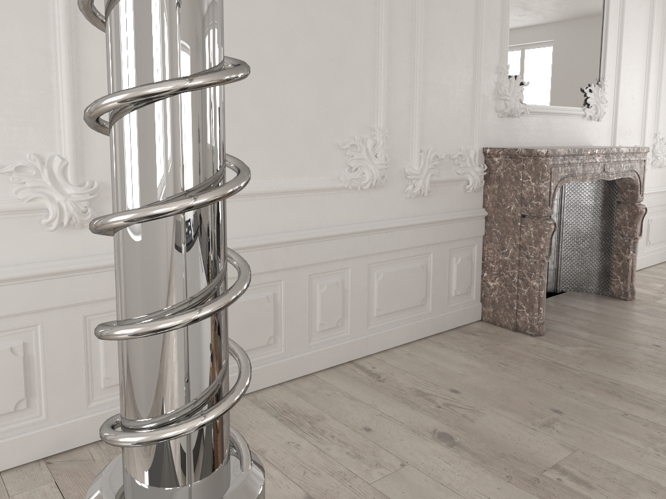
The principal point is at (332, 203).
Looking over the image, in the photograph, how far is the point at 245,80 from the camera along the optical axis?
2.77 metres

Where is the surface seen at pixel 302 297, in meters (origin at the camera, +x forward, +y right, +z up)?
(3.10, -0.17, -0.51)

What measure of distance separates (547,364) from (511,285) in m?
0.67

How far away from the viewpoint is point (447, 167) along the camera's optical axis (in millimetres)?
3765

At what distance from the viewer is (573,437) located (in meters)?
2.54

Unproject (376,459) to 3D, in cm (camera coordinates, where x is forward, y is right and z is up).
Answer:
(236, 18, -105)

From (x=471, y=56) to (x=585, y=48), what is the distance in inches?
58.6

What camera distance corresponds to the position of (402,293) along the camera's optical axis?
3586 millimetres

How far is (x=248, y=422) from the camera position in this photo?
2656mm

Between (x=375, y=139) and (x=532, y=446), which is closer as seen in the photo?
(x=532, y=446)

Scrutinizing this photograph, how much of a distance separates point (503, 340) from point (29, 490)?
276 centimetres

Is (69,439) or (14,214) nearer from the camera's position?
(14,214)

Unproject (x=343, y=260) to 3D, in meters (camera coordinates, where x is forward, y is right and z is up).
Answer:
(3.26, 0.06, -0.33)

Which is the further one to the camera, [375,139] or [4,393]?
[375,139]

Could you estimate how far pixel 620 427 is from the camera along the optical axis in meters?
2.63

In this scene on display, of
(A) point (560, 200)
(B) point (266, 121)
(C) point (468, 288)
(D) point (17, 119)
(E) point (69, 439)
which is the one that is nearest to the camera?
(D) point (17, 119)

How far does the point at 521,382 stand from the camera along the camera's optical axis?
3.10 m

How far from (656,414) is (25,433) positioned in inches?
111

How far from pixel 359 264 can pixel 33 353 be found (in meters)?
1.73

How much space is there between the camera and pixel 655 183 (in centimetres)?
581

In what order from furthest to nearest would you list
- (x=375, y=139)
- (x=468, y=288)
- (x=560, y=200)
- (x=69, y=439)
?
(x=560, y=200), (x=468, y=288), (x=375, y=139), (x=69, y=439)

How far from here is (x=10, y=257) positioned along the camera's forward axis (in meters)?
2.21

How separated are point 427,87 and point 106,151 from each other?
2.00 meters
